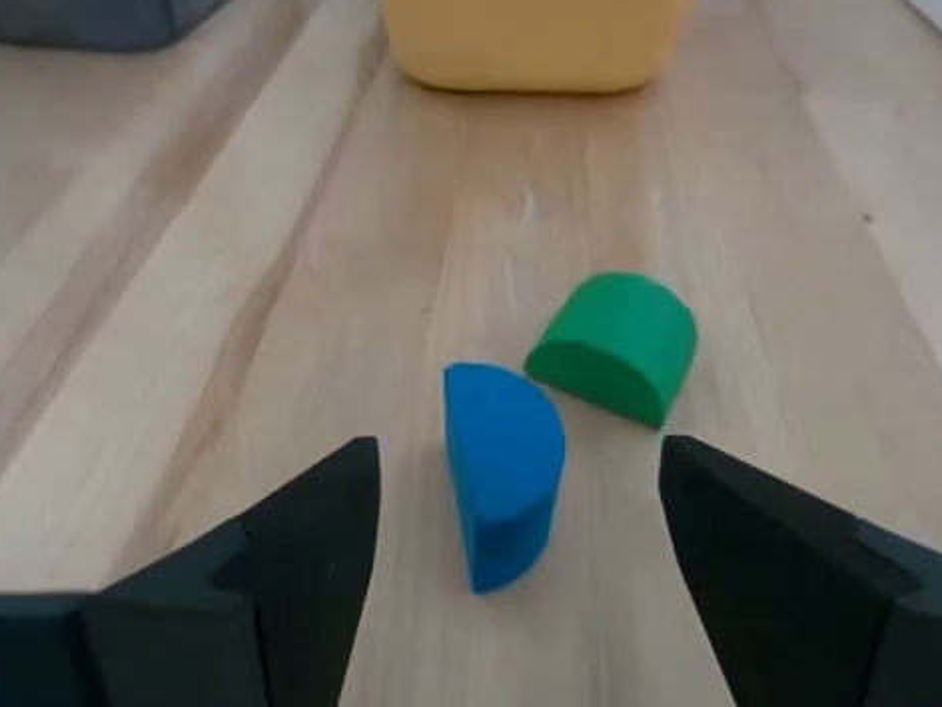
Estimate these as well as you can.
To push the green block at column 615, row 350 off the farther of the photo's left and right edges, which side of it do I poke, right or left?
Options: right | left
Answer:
right
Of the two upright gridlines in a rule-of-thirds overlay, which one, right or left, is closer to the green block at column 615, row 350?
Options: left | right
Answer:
right
